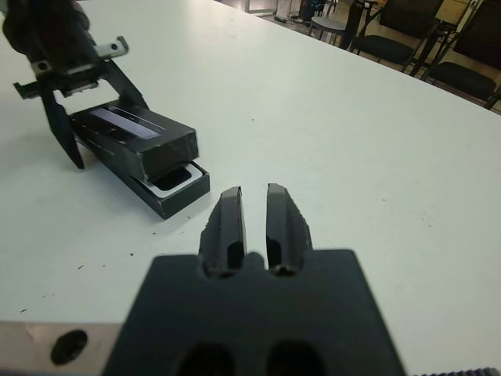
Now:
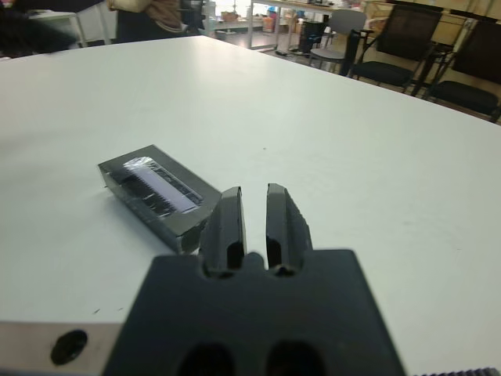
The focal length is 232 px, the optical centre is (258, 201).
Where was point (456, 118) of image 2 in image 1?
[450, 101]
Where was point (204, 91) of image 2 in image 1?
[196, 56]
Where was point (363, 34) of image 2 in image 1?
[367, 4]
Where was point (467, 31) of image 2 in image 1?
[472, 11]
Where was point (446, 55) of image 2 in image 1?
[449, 34]
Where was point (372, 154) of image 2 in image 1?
[363, 133]
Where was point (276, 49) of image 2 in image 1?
[275, 15]
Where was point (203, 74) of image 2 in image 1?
[194, 36]
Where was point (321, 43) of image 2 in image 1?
[323, 11]
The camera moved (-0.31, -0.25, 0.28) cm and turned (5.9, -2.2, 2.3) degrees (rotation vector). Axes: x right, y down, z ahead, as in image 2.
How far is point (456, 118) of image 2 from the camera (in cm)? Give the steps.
Match in image 1: (450, 101)
Lens distortion: small
Without the rotation = (450, 101) rotated by (-5.9, 2.2, -2.3) degrees = (454, 118)
Parallax in x = 454 - 456 = -2 px, too small to triangulate
Depth ≈ 43.6 cm
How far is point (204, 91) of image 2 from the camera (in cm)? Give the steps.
Match in image 1: (196, 56)
Lens distortion: small
Without the rotation = (196, 56) rotated by (-5.9, 2.2, -2.3) degrees = (204, 91)
Parallax in x = 204 - 204 = 0 px, too small to triangulate
Depth ≈ 44.6 cm
